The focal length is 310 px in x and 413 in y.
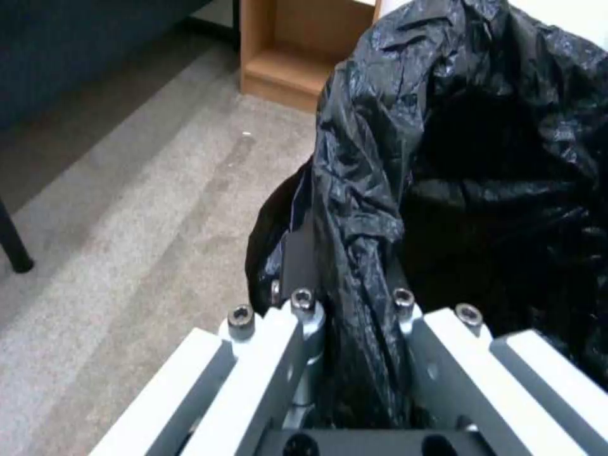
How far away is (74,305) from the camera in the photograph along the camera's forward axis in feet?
1.668

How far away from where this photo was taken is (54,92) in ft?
1.674

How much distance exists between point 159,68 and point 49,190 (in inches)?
21.16

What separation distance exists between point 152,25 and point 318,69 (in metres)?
0.547

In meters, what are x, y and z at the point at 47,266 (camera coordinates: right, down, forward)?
(-0.455, 0.054, 0.542)

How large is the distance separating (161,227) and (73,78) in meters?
0.246

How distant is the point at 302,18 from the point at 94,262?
3.108 feet

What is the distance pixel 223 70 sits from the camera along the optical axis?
1114 millimetres

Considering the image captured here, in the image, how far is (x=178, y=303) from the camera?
0.538 metres

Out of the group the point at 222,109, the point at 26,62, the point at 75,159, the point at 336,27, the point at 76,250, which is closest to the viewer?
the point at 26,62

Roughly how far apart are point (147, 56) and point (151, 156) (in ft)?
1.607

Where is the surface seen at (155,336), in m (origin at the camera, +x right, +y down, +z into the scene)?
(-0.240, 0.134, 0.498)

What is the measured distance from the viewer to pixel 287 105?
1.023m

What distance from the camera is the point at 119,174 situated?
28.00 inches

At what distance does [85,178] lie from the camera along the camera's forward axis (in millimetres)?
686

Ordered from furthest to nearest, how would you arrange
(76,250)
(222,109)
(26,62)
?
(222,109)
(76,250)
(26,62)

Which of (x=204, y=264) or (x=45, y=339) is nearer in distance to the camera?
(x=45, y=339)

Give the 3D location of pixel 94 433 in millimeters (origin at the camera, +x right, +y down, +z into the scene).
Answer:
(-278, 207, 406)

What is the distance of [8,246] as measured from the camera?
0.506 metres

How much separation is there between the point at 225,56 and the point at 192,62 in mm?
136

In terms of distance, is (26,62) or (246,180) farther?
(246,180)

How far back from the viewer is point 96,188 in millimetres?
673

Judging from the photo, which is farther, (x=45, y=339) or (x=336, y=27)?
(x=336, y=27)
